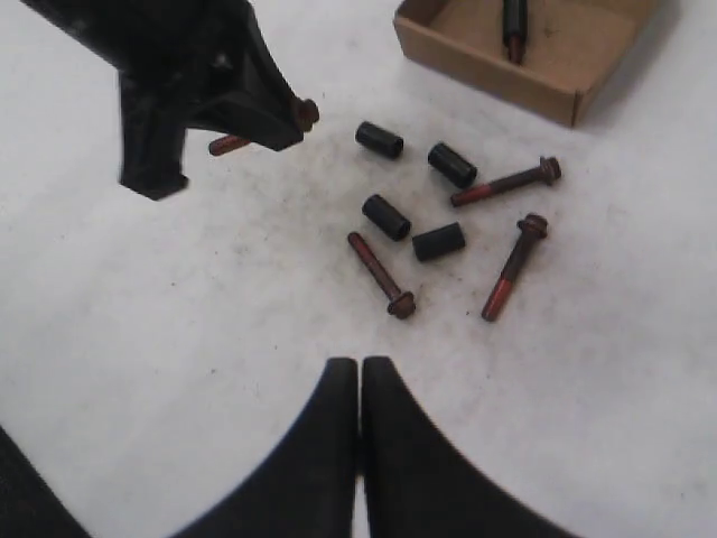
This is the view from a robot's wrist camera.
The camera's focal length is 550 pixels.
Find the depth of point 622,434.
The range from the camera to point 622,434 is 12.4 inches.
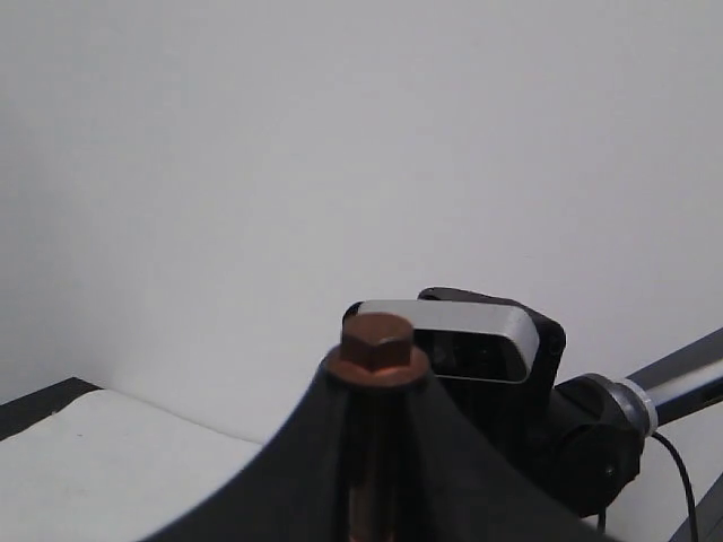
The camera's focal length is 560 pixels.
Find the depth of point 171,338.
The range from the camera to point 171,338 is 30.6 inches.
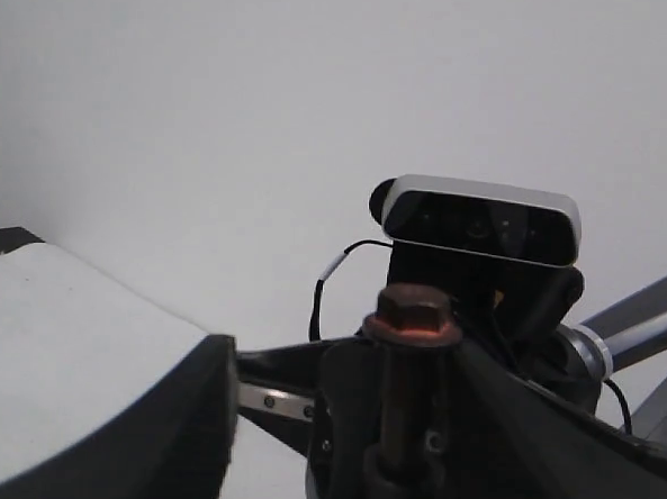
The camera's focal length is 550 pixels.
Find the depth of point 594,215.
The range from the camera to point 594,215 is 24.3 inches.
